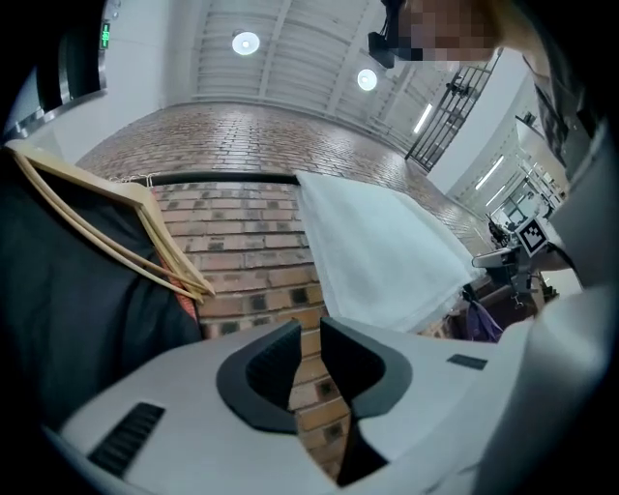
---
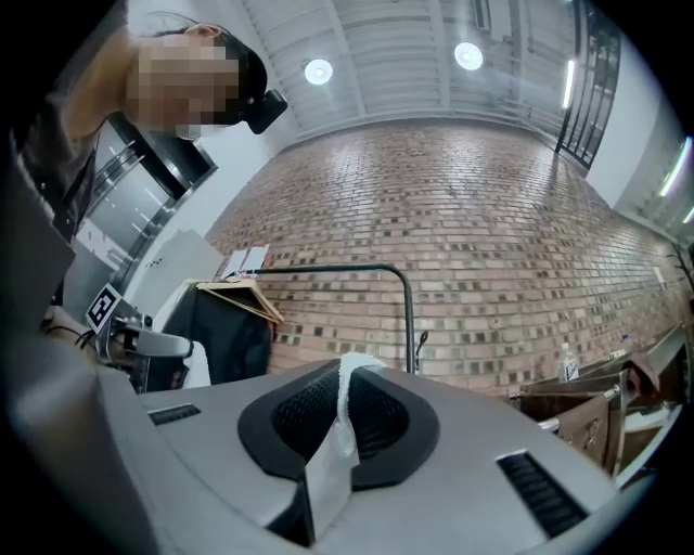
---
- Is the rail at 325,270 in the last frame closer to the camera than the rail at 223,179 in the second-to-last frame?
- No.
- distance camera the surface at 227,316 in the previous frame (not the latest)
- 296 millimeters.
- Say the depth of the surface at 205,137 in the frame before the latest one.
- 795 millimeters.
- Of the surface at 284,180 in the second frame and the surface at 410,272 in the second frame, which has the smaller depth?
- The surface at 410,272 in the second frame.
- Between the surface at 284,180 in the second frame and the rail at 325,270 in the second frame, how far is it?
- 1883 millimeters.
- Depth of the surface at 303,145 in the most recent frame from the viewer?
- 2835 millimeters.
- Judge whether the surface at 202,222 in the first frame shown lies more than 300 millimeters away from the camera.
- Yes.
